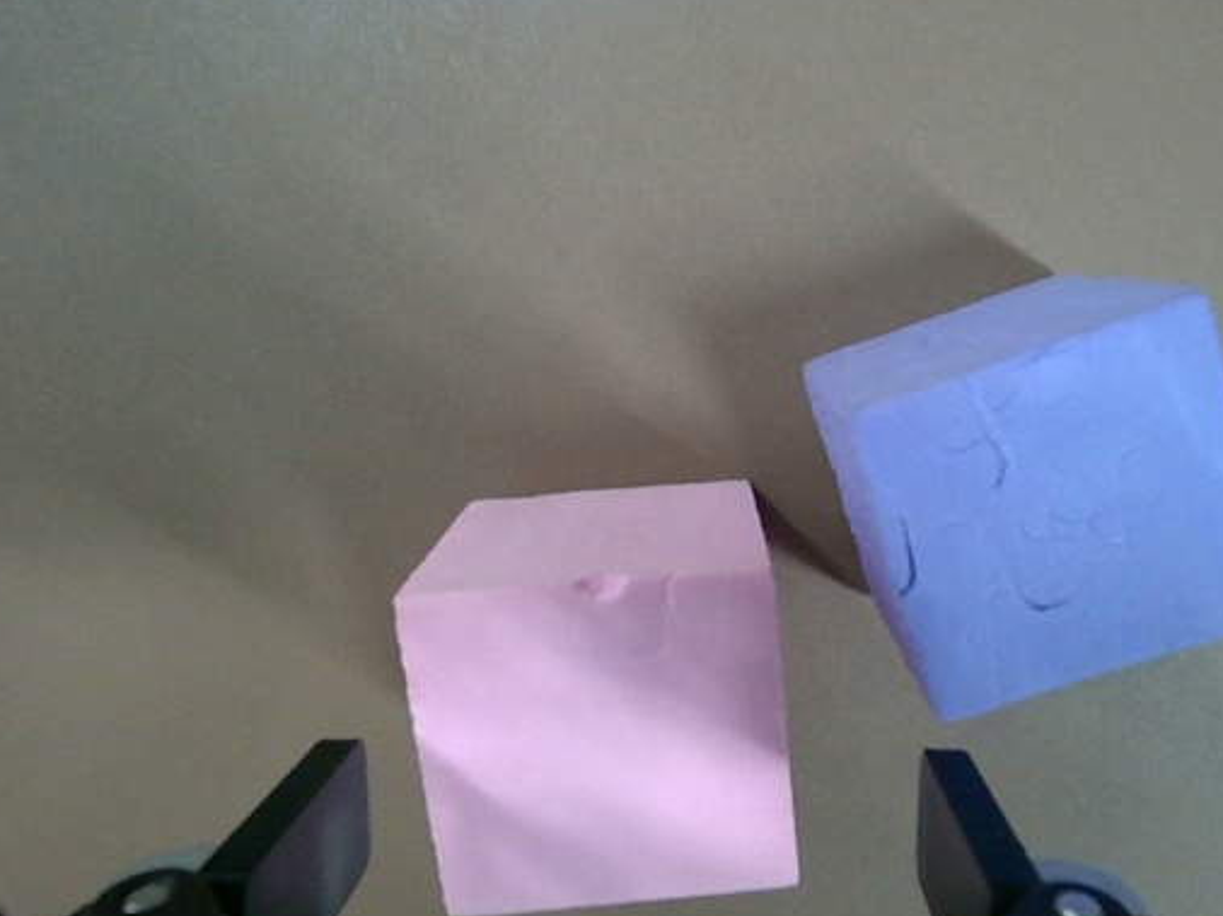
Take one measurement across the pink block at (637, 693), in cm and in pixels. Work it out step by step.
True span ≈ 6.0 cm
Edge pixels: (412, 715), (780, 680)
Span in pixels = √((780 - 412)² + (715 - 680)²) = 370 px
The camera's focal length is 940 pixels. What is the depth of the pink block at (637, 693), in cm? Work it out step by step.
Distance from the camera = focal length · true span / span in pixels = 940 · 6.0 / 370 = 15.2 cm
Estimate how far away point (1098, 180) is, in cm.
20.0
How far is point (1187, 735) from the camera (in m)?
0.226
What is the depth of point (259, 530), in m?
0.208
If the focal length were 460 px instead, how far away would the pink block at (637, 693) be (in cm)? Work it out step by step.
Distance from the camera = focal length · true span / span in pixels = 460 · 6.0 / 370 = 7.5 cm
